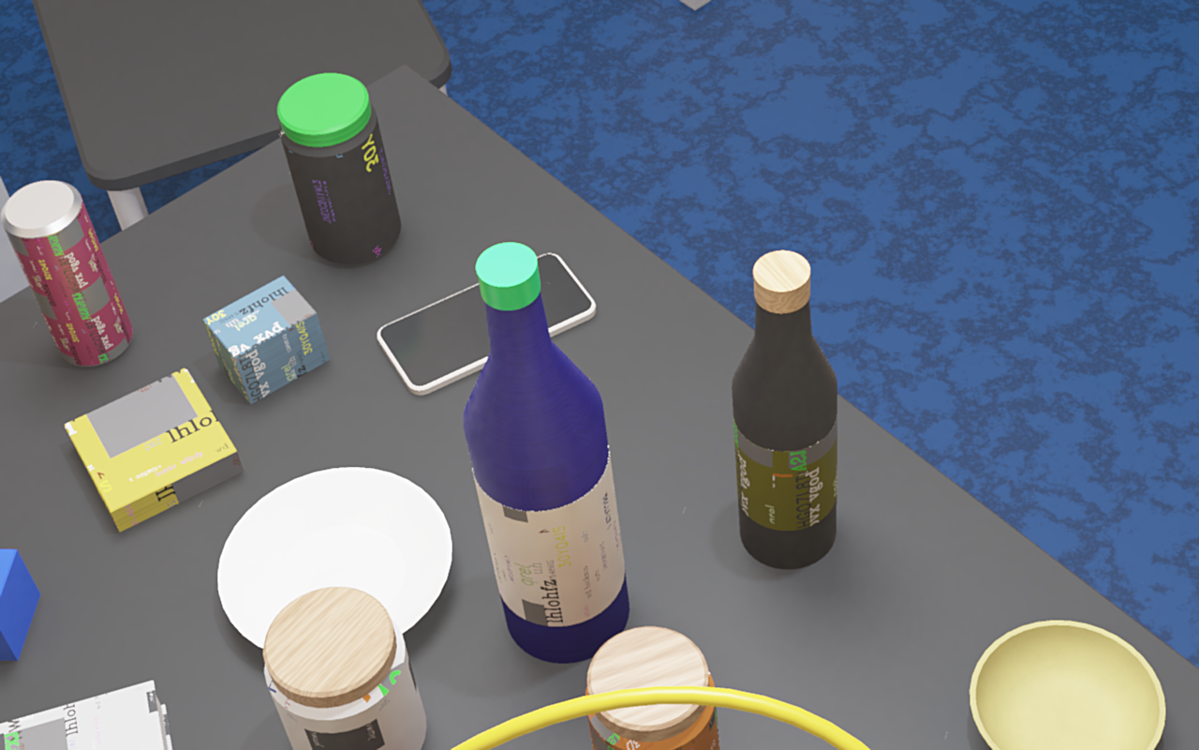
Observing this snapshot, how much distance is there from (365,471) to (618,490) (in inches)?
6.38

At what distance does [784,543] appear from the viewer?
3.815 feet

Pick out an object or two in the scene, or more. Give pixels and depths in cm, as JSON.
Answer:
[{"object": "phone", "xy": [461, 330], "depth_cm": 132.8}, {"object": "bottle", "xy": [785, 424], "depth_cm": 107.9}]

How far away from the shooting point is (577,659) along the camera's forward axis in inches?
45.28

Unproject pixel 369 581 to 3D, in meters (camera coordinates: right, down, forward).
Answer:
(-0.143, 0.128, 1.200)

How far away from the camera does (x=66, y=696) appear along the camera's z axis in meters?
1.169

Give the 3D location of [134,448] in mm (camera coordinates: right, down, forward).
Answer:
(-304, 48, 1264)

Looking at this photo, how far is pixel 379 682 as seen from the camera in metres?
1.047

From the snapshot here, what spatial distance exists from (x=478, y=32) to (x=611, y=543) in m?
2.029

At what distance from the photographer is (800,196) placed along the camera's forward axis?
106.81 inches

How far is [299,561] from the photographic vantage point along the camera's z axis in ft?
3.987

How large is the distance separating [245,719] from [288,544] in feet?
0.407

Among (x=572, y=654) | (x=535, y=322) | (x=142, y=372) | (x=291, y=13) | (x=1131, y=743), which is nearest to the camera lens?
(x=535, y=322)

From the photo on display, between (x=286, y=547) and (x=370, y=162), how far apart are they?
0.916 feet

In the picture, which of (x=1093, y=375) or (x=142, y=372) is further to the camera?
(x=1093, y=375)

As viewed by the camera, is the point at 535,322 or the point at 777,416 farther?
the point at 777,416

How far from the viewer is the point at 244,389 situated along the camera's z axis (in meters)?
1.303

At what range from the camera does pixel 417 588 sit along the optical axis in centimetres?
118.4
